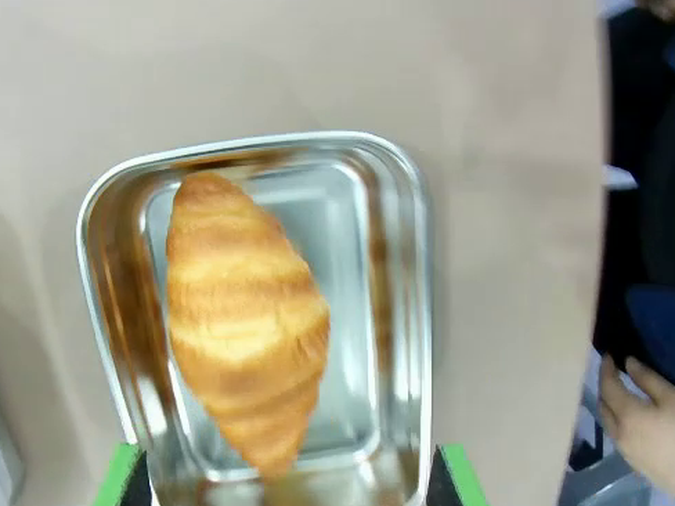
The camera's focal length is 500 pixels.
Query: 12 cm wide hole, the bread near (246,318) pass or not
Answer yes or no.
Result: Yes.
